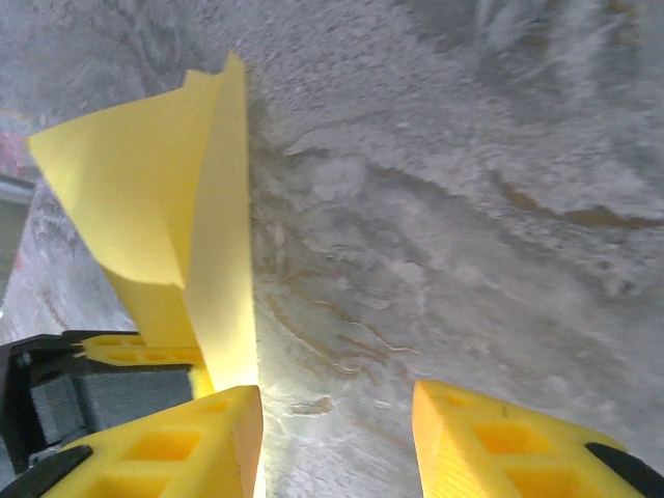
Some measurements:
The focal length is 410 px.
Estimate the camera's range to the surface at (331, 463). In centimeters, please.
16.2 cm
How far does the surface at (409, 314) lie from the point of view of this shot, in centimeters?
13.3 cm
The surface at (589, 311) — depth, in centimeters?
10.1 cm
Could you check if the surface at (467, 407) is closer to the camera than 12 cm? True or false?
true
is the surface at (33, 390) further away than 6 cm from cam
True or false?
true
